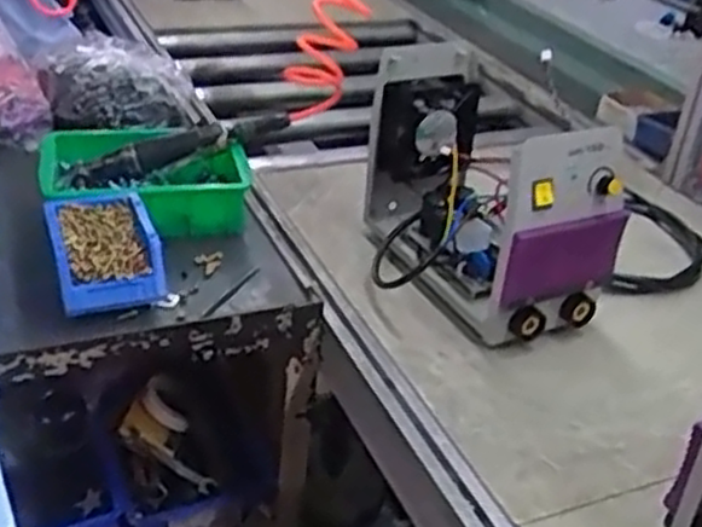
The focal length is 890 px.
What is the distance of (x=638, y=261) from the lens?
119.9 cm

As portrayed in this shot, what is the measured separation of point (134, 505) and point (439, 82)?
26.16 inches

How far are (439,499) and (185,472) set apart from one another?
0.505m

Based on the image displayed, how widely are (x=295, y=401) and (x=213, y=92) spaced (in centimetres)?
72.0

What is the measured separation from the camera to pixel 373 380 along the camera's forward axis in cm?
90.6

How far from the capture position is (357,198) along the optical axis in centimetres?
120.3

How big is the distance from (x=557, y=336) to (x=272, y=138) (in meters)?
0.686

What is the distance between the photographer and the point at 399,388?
35.50 inches

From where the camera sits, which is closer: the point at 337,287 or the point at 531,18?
the point at 337,287

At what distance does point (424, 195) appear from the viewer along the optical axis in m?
1.076

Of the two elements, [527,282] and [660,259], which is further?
[660,259]

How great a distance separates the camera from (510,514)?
0.767 meters

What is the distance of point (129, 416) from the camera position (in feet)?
4.109

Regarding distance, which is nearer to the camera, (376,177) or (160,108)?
(376,177)

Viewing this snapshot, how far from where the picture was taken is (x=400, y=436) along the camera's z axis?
2.797ft

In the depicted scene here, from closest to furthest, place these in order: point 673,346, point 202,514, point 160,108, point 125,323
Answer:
point 125,323 → point 673,346 → point 202,514 → point 160,108

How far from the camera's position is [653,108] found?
1493mm

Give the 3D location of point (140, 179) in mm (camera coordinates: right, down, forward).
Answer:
(-267, -107, 1129)

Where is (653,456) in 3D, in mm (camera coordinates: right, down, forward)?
(288, 184, 839)

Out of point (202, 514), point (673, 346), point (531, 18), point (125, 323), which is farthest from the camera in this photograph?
point (531, 18)

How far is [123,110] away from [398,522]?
785mm

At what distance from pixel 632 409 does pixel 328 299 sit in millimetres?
350

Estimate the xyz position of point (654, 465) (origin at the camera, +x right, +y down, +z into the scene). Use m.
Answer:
(0.284, 0.190, 0.825)
